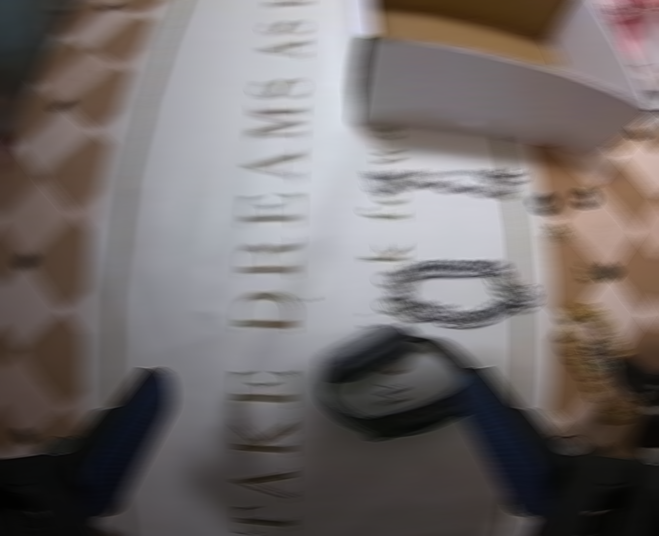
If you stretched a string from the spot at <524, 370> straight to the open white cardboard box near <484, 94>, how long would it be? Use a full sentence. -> Taking depth into account, the spot at <524, 370> and the open white cardboard box near <484, 94> are 148 millimetres apart.
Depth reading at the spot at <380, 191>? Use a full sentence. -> The range from the camera to the spot at <380, 191> is 184 millimetres.
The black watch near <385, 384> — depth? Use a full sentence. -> From the viewpoint of this photo, the black watch near <385, 384> is 168 millimetres away.
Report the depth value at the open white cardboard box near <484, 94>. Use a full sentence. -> The distance between the lens and the open white cardboard box near <484, 94> is 154 millimetres.
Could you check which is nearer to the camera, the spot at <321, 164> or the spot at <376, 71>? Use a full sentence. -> Depth-wise, of the spot at <321, 164> and the spot at <376, 71>, the nearer is the spot at <376, 71>.
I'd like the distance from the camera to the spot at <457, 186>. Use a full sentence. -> The camera sees the spot at <457, 186> at a depth of 185 millimetres.
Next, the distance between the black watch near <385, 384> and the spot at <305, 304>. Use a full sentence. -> The spot at <305, 304> lies at a distance from the black watch near <385, 384> of about 56 millimetres.
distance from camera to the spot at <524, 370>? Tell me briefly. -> The spot at <524, 370> is at a depth of 170 millimetres.
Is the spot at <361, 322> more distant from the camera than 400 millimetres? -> no
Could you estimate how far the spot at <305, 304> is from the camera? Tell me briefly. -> The spot at <305, 304> sits 173 millimetres from the camera.
